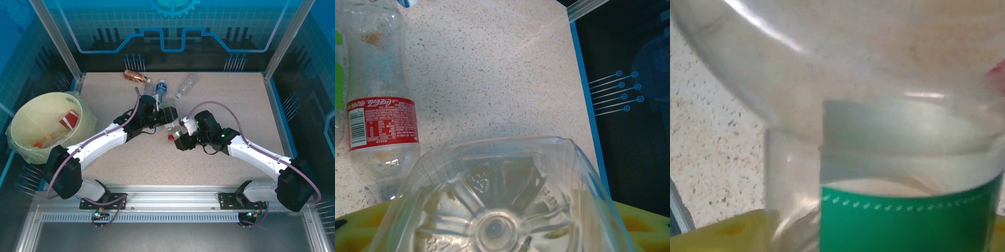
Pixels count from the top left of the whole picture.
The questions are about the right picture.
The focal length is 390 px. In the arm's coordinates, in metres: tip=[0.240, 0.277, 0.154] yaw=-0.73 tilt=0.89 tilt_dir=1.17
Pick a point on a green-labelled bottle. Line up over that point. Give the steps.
Green-labelled bottle: at (899, 240)
Going straight down, the gripper lands at: (960, 230)
Offset right in the picture ≈ 0.020 m (as if seen from straight overhead; perspective puts the point's pixel left of the landing spot)
Offset up in the picture ≈ -0.001 m
Picture right, in the arm's axes = (cos(yaw), sin(yaw)) = (cos(-0.73), sin(-0.73)) = (0.745, -0.667)
Picture up, in the arm's axes = (-sin(yaw), cos(yaw)) = (0.667, 0.745)
Move = offset right × picture right + offset up × picture up = 0.020 × (0.745, -0.667) + (-0.001) × (0.667, 0.745) = (0.014, -0.014) m
Target = tip + move = (0.240, 0.277) + (0.014, -0.014) = (0.254, 0.263) m
Distance to move = √(0.014² + (-0.014)²) = 0.01980 m
Lined up to begin with (within 0.02 m)? 0.01980 < 0.02, so yes
